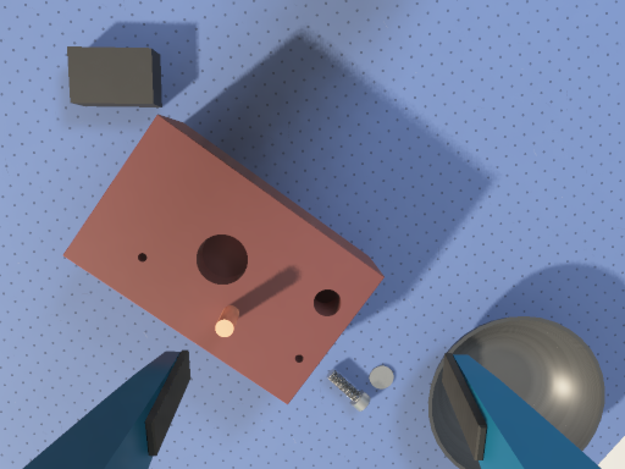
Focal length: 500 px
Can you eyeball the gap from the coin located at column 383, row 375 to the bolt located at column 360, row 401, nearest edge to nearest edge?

Approximately 0.8 centimeters

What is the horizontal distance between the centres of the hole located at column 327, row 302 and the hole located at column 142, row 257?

Approximately 12.7 centimeters

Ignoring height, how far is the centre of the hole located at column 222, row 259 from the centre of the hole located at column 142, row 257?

Approximately 5.3 centimeters

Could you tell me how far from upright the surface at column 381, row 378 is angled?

Approximately 90°

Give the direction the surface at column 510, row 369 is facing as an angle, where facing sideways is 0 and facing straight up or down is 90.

Approximately 90°

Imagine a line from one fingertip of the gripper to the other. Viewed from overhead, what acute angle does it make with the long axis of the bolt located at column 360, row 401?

Approximately 43°

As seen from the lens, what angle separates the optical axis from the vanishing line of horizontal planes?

Approximately 81°

